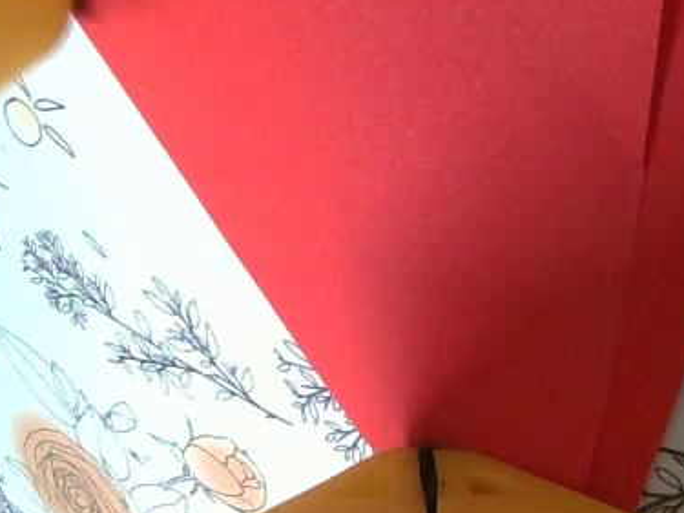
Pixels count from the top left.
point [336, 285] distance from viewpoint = 88 mm
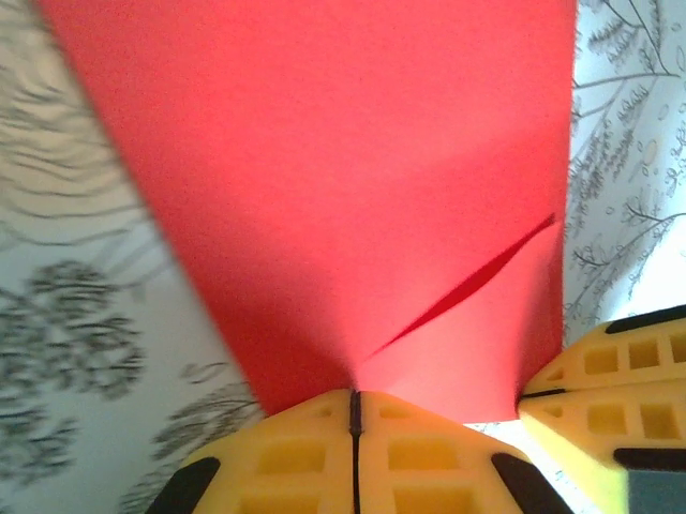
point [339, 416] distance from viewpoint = 77 mm
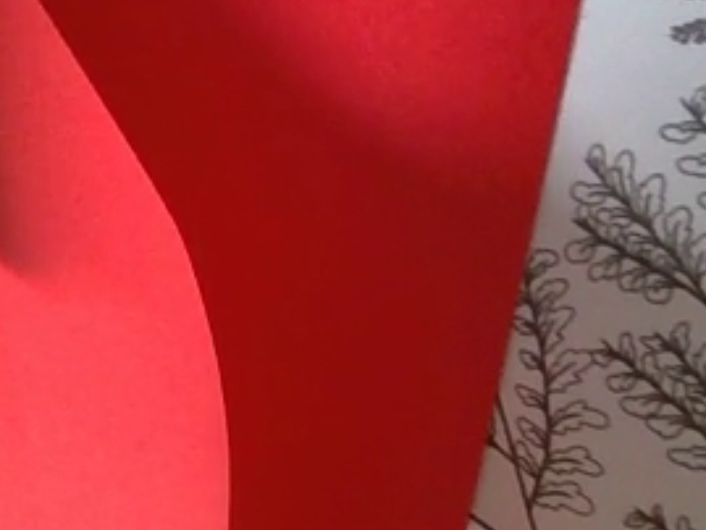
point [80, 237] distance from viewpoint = 126 mm
